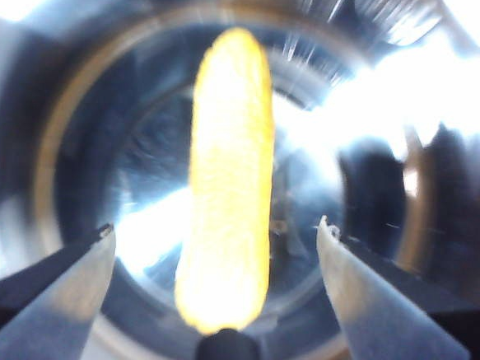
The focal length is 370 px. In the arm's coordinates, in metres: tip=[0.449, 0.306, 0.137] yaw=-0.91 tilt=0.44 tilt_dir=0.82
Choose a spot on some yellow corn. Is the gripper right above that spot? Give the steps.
Yellow corn: pixel (229, 179)
Spot straight below the gripper: (227, 223)
Offset right in the image ≈ 0.000 m
Offset up in the image ≈ 0.020 m
Image right, in the arm's axes = (cos(yaw), sin(yaw)) = (cos(-0.91), sin(-0.91)) = (0.614, -0.790)
Image up, in the arm's axes = (-sin(yaw), cos(yaw)) = (0.790, 0.614)
Move = offset right · image right + offset up · image up = 0.000 · (0.614, -0.790) + 0.020 · (0.790, 0.614) = (0.016, 0.012) m
Target = tip + move = (0.449, 0.306) + (0.016, 0.012) = (0.465, 0.318) m
Distance to move = √(0.016² + 0.012²) = 0.02000 m
Lined up (within 0.02 m)? 0.02000 ≥ 0.02, so no
